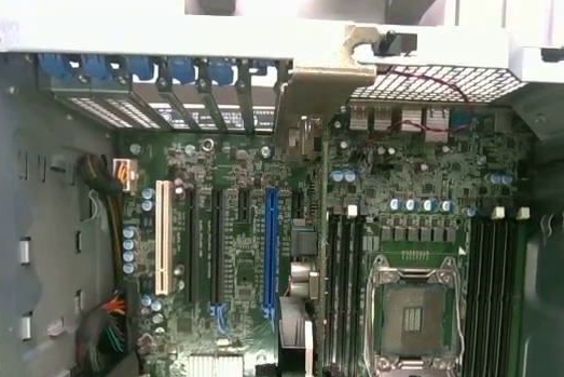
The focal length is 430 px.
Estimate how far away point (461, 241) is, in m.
0.339
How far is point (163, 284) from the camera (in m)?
0.322
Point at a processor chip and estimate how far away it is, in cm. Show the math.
Pixel: (412, 330)
Edges: (411, 356), (414, 286)
Size in the image = √((414 - 411)² + (356 - 286)²) = 70 px
Actual size ≈ 5.7 cm
Distance from the camera = focal length · actual size / size in the image = 430 · 5.7 / 70 = 35.0 cm
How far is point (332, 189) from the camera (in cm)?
33.2
